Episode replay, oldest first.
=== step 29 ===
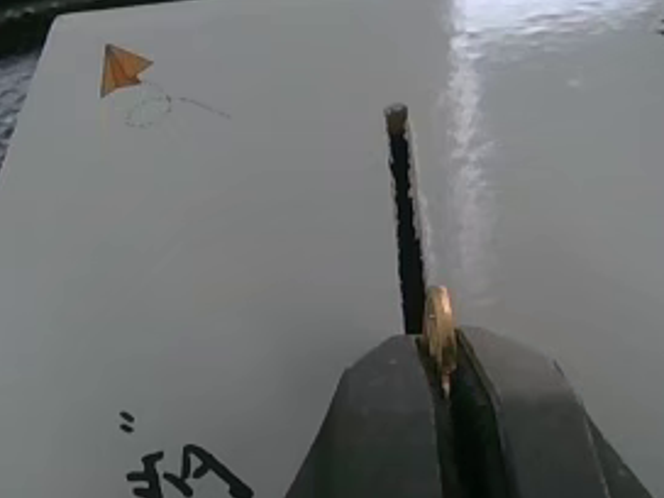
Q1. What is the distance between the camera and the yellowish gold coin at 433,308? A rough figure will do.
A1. 113mm

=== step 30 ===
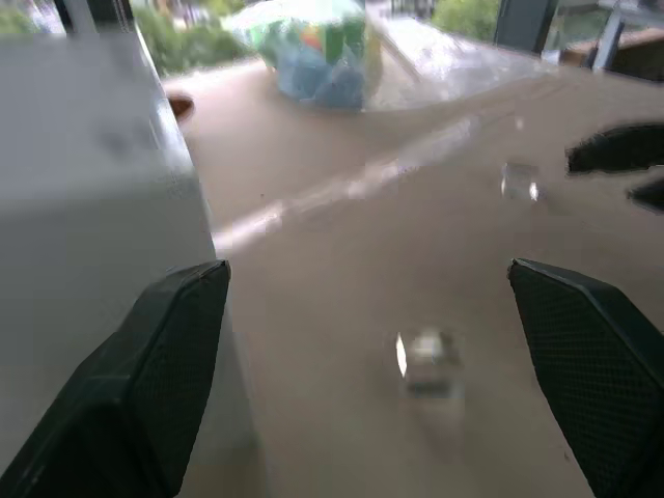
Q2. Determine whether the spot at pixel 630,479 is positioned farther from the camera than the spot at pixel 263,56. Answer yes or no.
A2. no

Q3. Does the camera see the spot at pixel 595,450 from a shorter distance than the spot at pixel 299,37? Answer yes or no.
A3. yes

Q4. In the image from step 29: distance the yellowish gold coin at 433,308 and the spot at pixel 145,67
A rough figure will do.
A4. 79mm

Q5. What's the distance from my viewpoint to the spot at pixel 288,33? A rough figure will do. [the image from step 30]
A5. 536mm

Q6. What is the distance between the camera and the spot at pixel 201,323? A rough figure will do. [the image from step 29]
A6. 122mm

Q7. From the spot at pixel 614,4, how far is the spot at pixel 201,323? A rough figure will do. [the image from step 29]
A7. 93mm

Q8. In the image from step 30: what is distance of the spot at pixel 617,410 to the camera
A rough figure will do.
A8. 64mm

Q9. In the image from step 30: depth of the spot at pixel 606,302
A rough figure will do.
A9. 69mm

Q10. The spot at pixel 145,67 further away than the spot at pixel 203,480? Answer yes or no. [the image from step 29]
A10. yes

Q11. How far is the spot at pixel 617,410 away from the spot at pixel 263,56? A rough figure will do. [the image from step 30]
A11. 602mm

